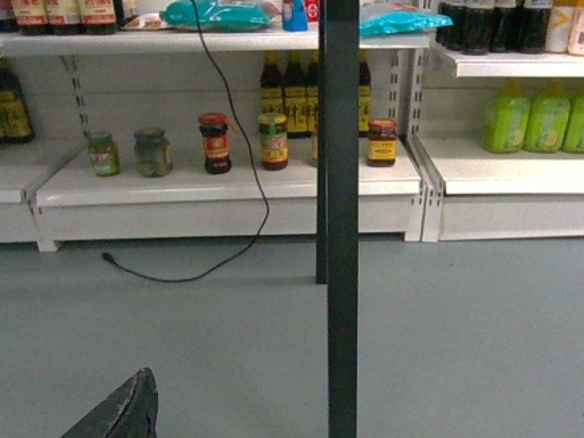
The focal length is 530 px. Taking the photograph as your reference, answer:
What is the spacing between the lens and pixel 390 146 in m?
1.378

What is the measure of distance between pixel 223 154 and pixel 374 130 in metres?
0.391

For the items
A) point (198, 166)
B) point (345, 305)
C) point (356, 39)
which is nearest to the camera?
point (356, 39)

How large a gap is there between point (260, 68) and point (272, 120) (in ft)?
1.126

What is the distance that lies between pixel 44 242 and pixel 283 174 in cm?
64.3

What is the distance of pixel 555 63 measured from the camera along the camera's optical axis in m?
1.255

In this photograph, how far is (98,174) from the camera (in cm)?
141.4

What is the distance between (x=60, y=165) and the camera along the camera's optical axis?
1519mm

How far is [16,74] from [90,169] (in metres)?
0.423

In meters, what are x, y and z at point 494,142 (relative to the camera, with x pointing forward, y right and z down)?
(1.479, 0.570, -0.215)

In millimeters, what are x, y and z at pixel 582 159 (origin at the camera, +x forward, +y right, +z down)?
(1440, 806, -165)

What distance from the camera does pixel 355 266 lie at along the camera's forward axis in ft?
2.128

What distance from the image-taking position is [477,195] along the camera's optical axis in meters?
1.335

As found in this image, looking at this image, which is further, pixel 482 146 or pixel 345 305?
pixel 482 146

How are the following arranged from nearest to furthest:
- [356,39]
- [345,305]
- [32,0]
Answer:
[356,39], [345,305], [32,0]

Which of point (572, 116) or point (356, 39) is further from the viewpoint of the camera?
point (572, 116)

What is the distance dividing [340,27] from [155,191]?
0.874 metres

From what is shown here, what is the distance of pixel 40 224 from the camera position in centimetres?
138.4

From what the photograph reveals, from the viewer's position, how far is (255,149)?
155.6 cm

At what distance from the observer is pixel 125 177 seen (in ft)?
4.625

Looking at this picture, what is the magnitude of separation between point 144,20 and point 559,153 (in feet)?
3.819

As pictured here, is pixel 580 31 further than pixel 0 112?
No

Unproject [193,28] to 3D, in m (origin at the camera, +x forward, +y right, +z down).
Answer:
(1.248, -0.221, -0.429)
